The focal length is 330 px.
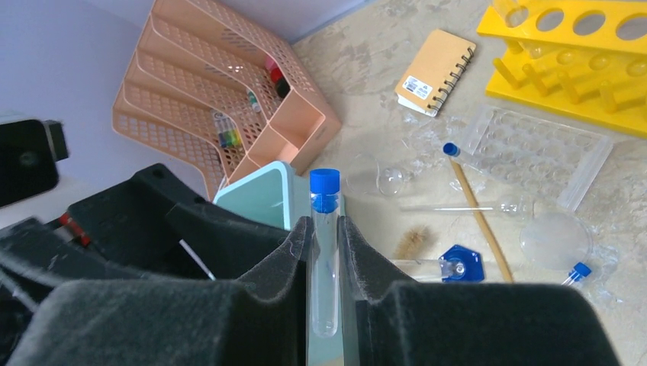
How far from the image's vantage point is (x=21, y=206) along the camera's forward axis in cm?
17.3

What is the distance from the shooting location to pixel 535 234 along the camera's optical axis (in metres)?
0.357

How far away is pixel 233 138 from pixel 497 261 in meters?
0.587

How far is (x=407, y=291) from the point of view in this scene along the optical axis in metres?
0.034

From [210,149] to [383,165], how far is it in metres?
0.492

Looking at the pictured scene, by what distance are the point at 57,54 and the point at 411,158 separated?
29.09 inches

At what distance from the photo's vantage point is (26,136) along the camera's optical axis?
16.9 cm

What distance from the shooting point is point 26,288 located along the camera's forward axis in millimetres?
140

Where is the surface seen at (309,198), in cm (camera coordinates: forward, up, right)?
(47.7, -1.5, -2.9)

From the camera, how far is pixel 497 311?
0.106 ft

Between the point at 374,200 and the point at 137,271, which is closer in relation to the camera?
the point at 137,271

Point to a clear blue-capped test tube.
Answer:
(325, 264)

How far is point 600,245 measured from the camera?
1.040ft

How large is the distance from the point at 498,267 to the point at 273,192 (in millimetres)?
353

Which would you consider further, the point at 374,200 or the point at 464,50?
the point at 374,200

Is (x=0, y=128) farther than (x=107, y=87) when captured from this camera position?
No

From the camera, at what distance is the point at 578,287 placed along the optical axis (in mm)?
323

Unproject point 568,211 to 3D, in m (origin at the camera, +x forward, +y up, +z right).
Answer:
(0.339, -0.024, 0.247)
